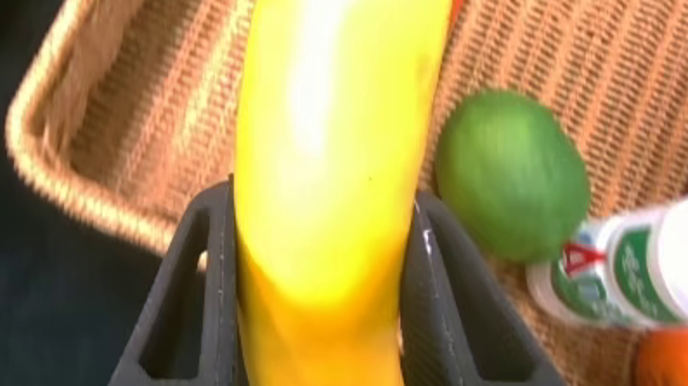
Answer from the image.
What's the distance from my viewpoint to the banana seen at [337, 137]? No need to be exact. roughly 90 millimetres
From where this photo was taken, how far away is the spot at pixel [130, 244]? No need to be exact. roughly 254 millimetres
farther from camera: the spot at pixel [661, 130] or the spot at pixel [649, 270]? the spot at pixel [661, 130]
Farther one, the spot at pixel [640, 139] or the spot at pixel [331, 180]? the spot at pixel [640, 139]
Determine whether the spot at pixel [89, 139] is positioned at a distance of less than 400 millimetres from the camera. yes
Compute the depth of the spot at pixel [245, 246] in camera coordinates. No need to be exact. roughly 101 millimetres
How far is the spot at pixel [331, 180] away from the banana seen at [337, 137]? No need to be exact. roughly 7 millimetres
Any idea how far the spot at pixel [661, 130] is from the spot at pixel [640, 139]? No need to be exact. roughly 16 millimetres
